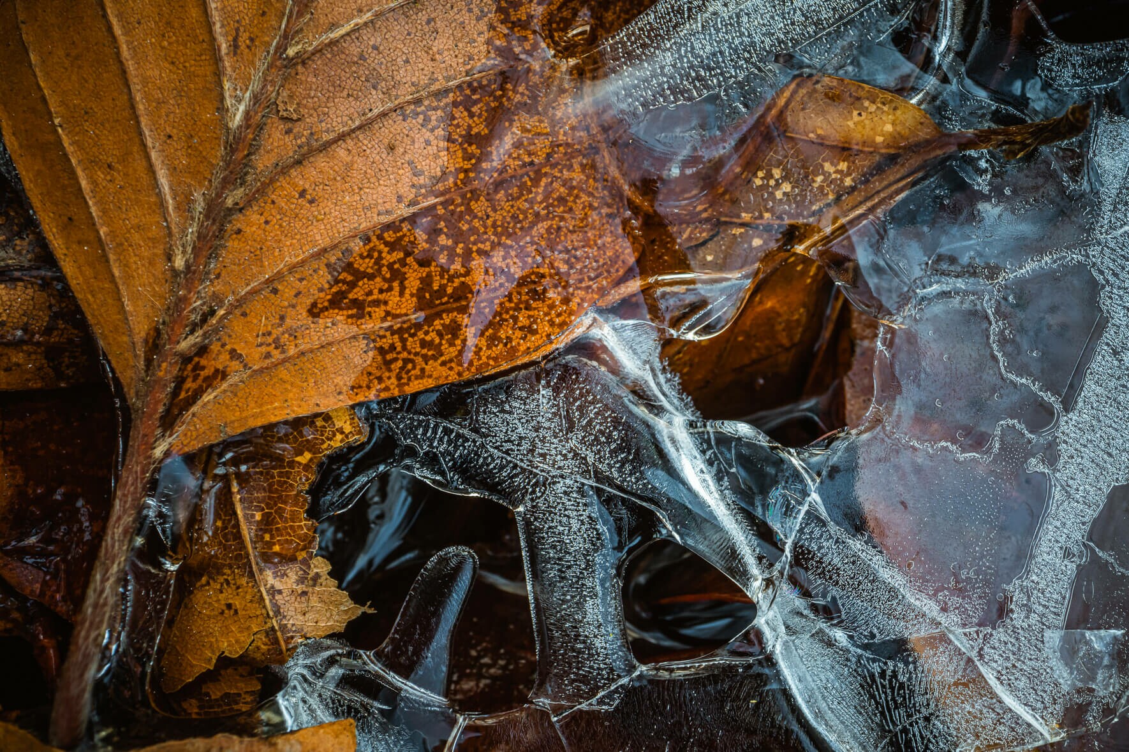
Prompt: Give the depth of the spot at (x=66, y=358) relative to the camera. Give it in m. Reply in plain English.
Response: Roughly 0.04 m.

Prompt: What's the camera depth reading for the hole in ice near (x=398, y=558) (m)? Reply in plain English.
Response: That's 0.05 m.

Prompt: Could you estimate how far the decaying leaf fragment near (x=816, y=177) is from the camera (m)? Reply in plain English.
Response: I'd say 0.04 m.

Prompt: Find the distance between the dry autumn leaf near (x=255, y=559) and the camera. Give it in m. Reply in plain English.
Response: Depth: 0.04 m.

Prompt: How far is the spot at (x=246, y=60) from where the picture was taken (m)? Reply in plain English.
Response: Looks like 0.04 m.

Prompt: the camera and the spot at (x=1052, y=150) less than 0.02 m apart? True or false?
Response: False

Prompt: What's the distance from my viewpoint to the spot at (x=532, y=53) (m)? Reply in plain English.
Response: Estimated at 0.04 m.

